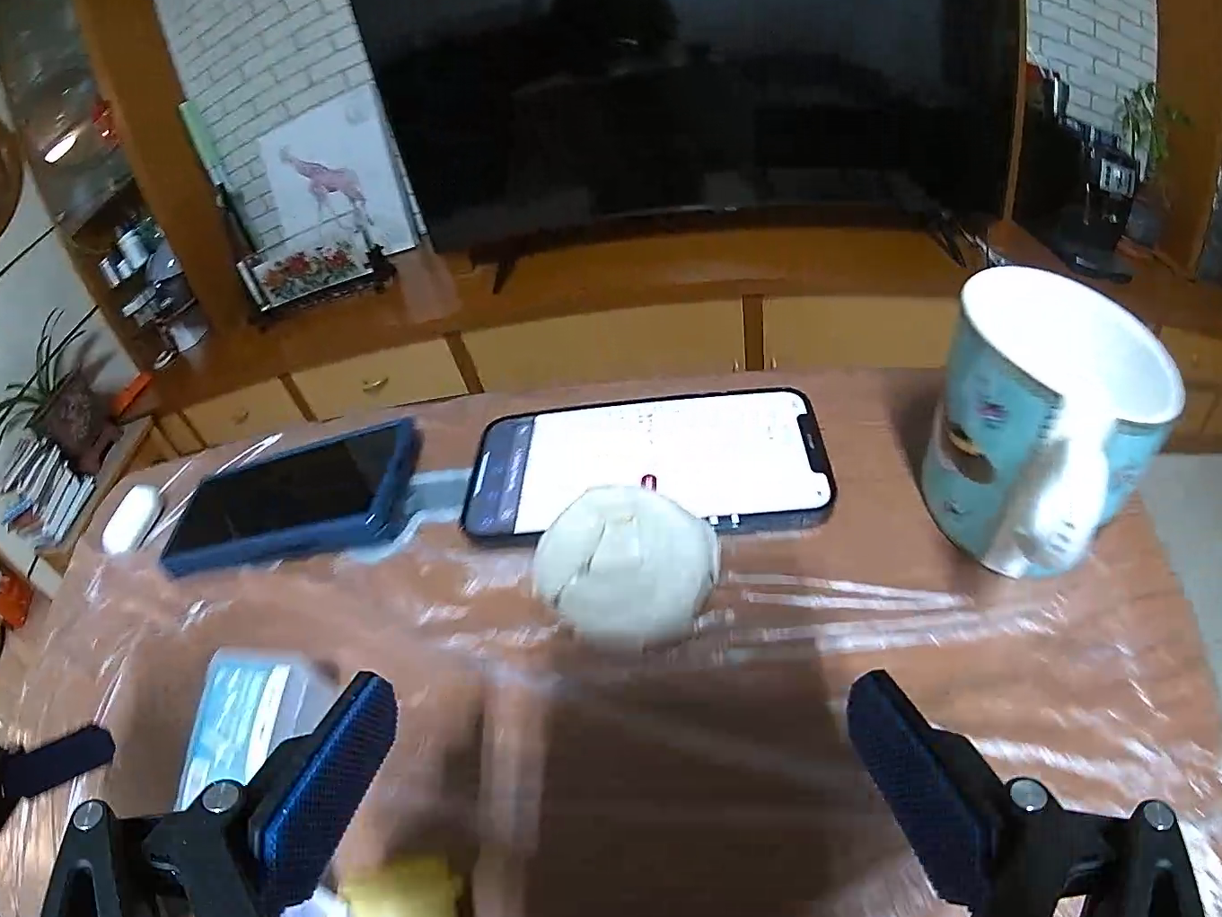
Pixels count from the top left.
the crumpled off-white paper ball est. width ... 2 inches
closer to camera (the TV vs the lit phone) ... the lit phone
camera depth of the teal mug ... 5 inches
